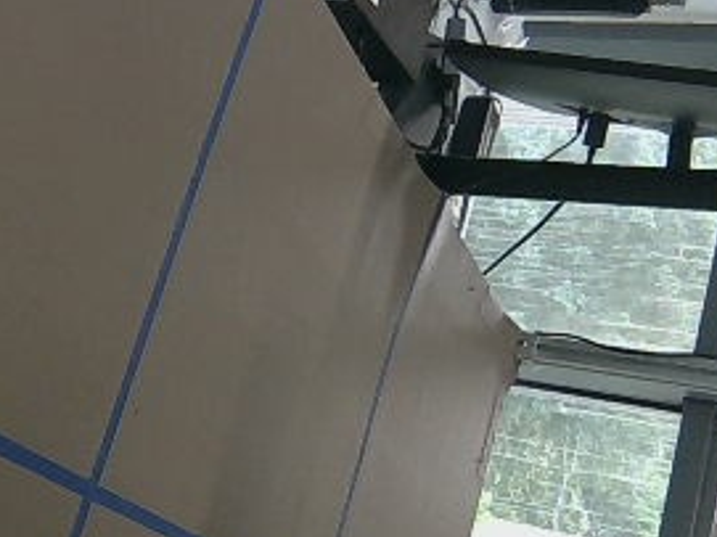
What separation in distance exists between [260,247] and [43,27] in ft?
0.931

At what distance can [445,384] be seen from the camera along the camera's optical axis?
1.272 m

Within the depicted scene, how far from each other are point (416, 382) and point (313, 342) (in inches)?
9.90

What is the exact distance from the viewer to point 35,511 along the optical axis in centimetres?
65.7

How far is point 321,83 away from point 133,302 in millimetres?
273

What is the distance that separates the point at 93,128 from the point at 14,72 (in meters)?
0.074

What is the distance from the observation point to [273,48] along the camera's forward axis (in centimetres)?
84.7

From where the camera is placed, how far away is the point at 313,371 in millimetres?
974

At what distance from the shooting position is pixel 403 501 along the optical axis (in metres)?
1.201

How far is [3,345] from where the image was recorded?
2.023ft

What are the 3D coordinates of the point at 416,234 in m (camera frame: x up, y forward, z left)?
(0.031, 1.145, -0.052)

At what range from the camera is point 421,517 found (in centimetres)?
126.5

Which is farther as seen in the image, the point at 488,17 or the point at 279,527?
the point at 488,17

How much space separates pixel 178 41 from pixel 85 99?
0.097 metres

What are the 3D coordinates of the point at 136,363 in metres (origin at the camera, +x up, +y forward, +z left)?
(-0.058, 0.733, 0.134)

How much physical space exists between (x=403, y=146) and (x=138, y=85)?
16.38 inches

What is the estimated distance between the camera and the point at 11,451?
631mm

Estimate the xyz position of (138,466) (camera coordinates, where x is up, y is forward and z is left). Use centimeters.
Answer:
(-12.4, 75.0, 13.6)

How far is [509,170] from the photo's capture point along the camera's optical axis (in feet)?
4.211
